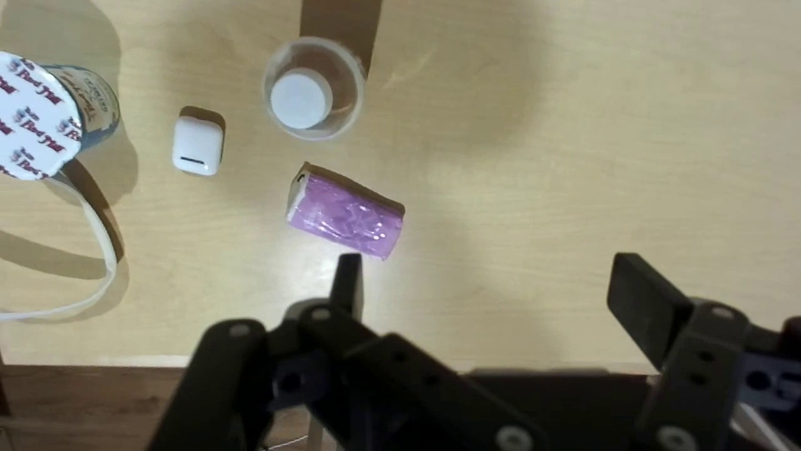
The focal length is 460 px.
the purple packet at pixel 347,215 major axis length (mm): 122
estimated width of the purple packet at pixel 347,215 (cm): 7
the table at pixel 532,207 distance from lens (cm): 50
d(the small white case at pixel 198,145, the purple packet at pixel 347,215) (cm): 16
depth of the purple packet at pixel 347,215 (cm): 47
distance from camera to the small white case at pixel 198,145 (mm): 438
